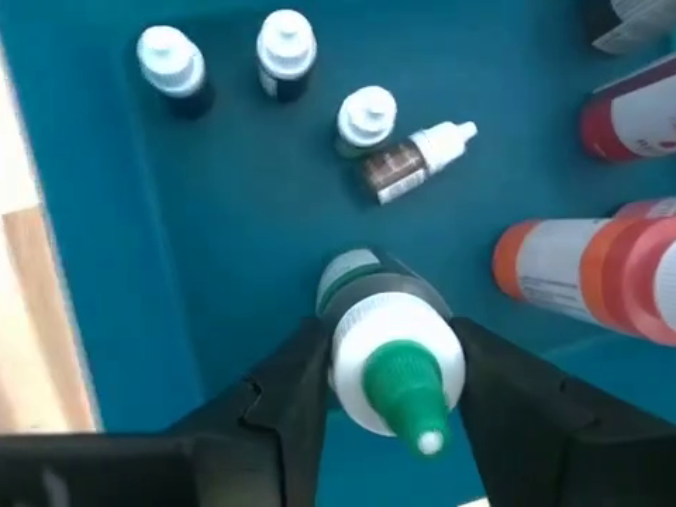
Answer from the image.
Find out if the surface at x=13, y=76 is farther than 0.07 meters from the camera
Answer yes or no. Yes
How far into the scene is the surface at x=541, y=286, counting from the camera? 0.158 meters
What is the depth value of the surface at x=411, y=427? 0.074 meters
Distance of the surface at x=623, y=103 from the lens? 0.168 meters
